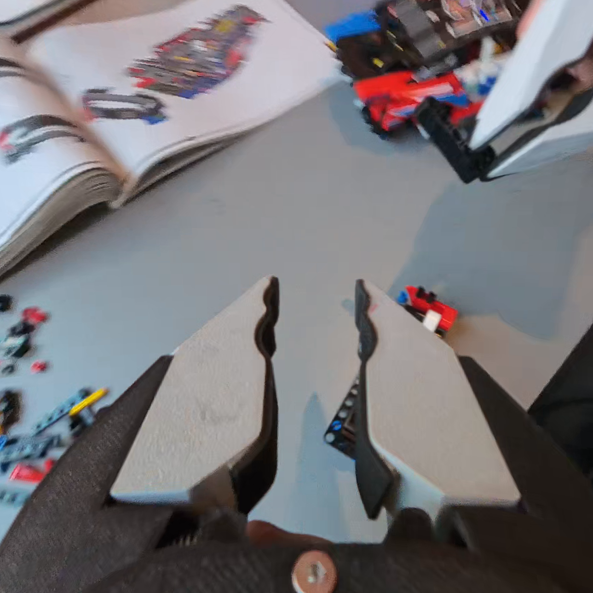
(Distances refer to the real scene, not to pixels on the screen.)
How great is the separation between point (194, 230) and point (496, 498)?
29.1 cm

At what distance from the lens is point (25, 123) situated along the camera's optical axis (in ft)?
0.976

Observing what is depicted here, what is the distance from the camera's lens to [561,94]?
0.976ft

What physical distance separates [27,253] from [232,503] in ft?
1.057

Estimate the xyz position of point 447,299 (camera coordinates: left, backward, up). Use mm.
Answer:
(-115, -273, -3)

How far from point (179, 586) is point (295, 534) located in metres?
0.199

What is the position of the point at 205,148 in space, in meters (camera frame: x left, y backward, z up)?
(0.078, -0.340, 0.129)

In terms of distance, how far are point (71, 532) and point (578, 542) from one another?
7.9 cm

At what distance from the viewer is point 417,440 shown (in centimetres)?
7.0

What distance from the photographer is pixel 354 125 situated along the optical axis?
347 millimetres

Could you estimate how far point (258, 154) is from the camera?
13.38 inches

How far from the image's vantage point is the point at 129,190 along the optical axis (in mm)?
317

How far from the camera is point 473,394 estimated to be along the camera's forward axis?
7.9 cm

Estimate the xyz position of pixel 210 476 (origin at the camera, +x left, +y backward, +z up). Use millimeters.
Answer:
(15, -65, -32)

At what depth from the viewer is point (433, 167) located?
323 mm

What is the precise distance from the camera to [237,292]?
0.940 feet
